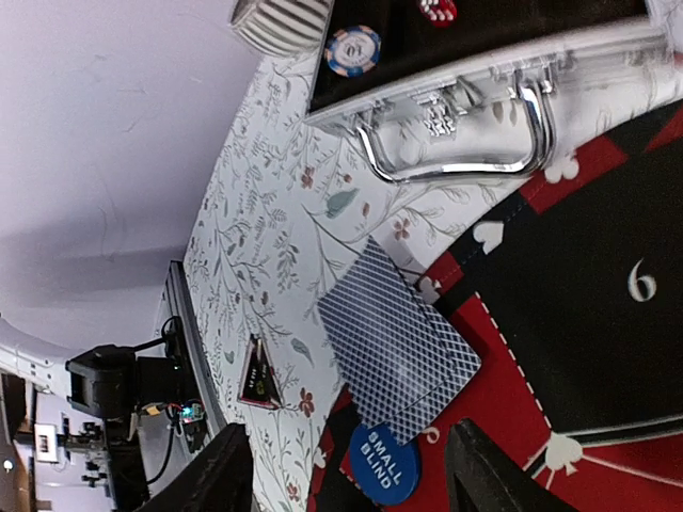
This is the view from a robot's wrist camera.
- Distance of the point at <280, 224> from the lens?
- About 290 mm
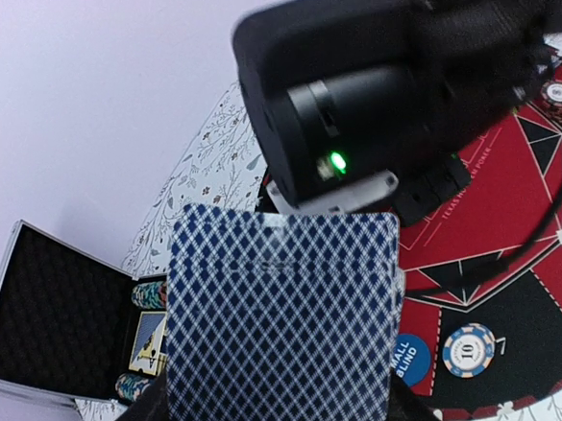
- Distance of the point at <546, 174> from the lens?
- About 243 mm
